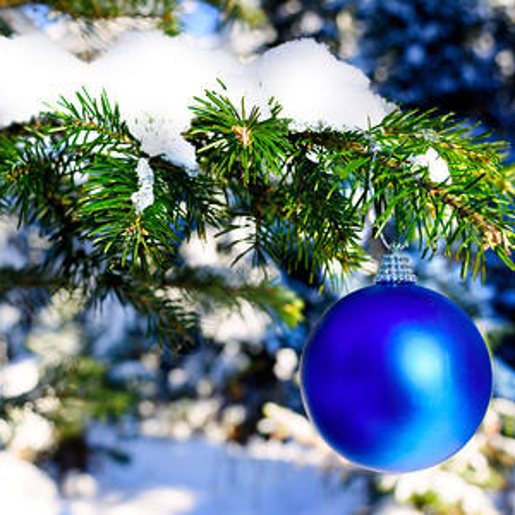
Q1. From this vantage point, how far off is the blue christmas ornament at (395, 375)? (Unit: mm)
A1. approx. 284 mm

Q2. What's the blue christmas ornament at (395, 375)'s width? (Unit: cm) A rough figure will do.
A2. approx. 6 cm

